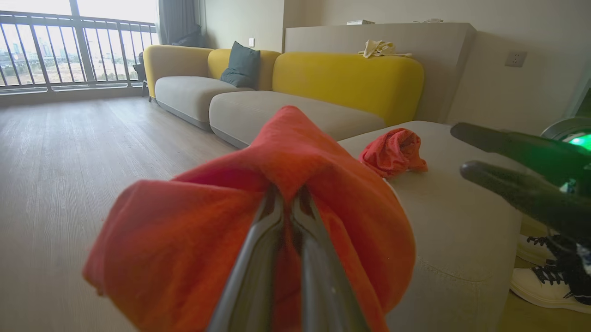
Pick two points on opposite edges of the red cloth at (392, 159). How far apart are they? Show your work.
Physical size ≈ 10.0 cm
Edges: (387, 132), (395, 175)
Size in the image = √((395 − 387)² + (175 − 132)²) = 44 px
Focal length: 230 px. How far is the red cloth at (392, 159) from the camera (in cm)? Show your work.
Depth = focal length × physical size ÷ size in the image = 230 × 10.0 ÷ 44 = 52.3 cm
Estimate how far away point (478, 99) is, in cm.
132.8
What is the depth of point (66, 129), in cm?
161.6
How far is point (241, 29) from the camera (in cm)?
242.2
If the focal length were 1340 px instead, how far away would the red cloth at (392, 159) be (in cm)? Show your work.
Depth = focal length × physical size ÷ size in the image = 1340 × 10.0 ÷ 44 = 304.5 cm
